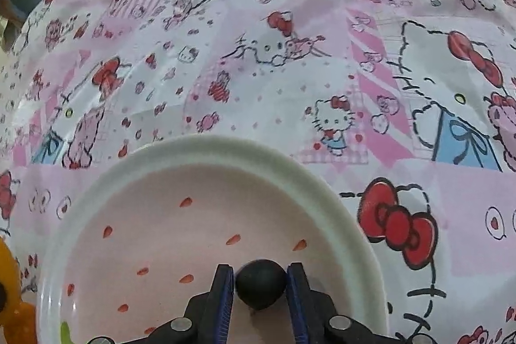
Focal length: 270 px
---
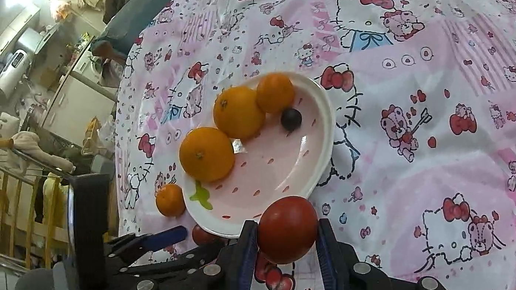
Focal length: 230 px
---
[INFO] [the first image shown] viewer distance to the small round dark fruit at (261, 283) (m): 0.11
